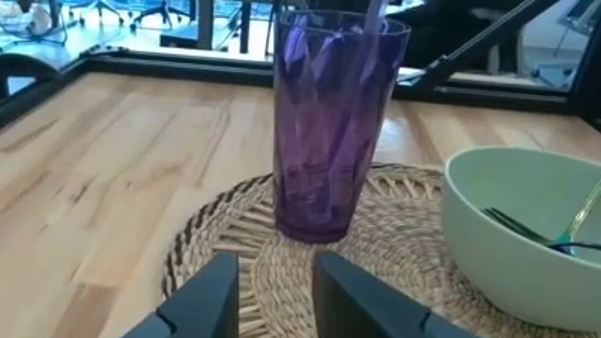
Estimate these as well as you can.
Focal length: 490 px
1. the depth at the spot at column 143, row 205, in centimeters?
40.7 cm.
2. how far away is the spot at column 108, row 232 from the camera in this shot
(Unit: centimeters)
36.6 cm.
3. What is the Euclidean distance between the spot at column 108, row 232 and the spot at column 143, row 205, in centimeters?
4.7 cm.
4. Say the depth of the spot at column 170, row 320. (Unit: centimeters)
6.9 cm.
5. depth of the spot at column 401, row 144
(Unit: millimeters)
591 mm.
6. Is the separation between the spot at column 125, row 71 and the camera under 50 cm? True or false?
False.
